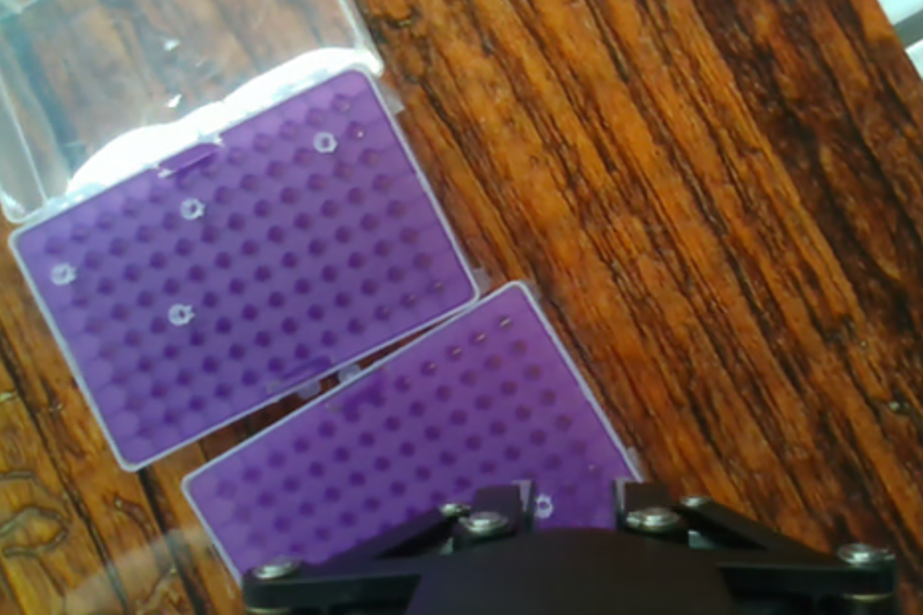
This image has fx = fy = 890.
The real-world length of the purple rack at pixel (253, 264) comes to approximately 12.1 centimetres.
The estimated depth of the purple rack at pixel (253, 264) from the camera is 27.3 centimetres.
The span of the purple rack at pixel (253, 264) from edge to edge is 7.9 centimetres.
